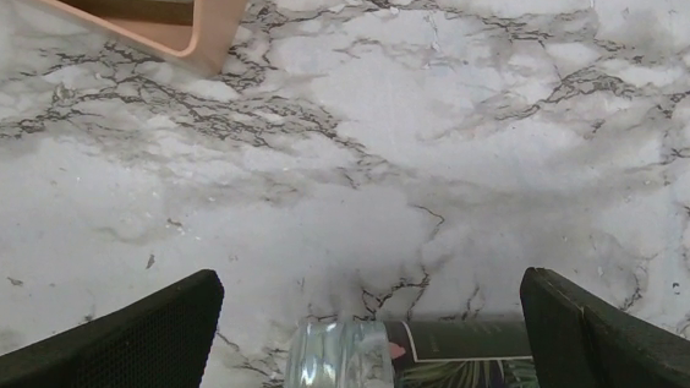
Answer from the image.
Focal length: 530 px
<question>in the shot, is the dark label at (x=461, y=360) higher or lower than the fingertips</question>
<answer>Lower.</answer>
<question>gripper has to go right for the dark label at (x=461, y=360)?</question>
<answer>Yes.</answer>
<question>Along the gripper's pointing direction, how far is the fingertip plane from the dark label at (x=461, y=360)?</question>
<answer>2.0 cm.</answer>
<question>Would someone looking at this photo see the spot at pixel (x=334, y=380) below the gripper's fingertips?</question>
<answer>Yes.</answer>
